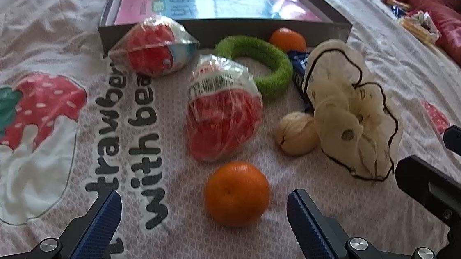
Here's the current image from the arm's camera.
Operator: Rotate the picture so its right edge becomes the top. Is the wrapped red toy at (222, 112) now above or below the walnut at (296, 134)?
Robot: Below.
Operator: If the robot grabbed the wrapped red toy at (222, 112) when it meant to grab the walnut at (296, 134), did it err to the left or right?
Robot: Left.
